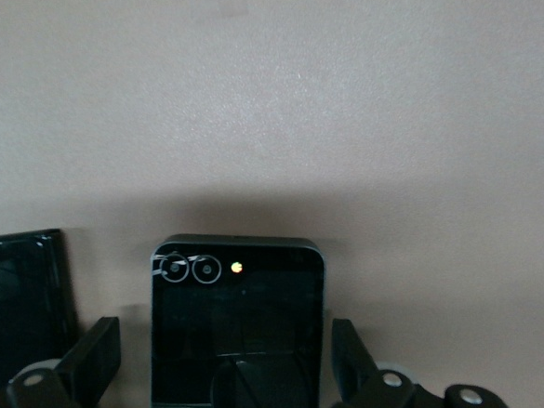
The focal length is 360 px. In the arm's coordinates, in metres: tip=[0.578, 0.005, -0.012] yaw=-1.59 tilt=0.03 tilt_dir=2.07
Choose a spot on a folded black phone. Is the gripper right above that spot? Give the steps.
Folded black phone: at (238, 322)
Where the gripper would land: (226, 327)
Error right in the image ~ 0.007 m
Error up in the image ~ 0.011 m
Image right, in the arm's axes = (cos(yaw), sin(yaw)) = (cos(-1.59), sin(-1.59)) = (-0.019, -1.000)
Image up, in the arm's axes = (-sin(yaw), cos(yaw)) = (1.000, -0.019)
Move = error right * image right + error up * image up = 0.007 * (-0.019, -1.000) + 0.011 * (1.000, -0.019) = (0.011, -0.007) m
New position = tip + move = (0.578, 0.005) + (0.011, -0.007) = (0.589, -0.002) m
Distance to move = sqrt(0.011**2 + (-0.007)**2) = 0.013 m
Lined up (within 0.02 m)? 0.013 < 0.02, so yes
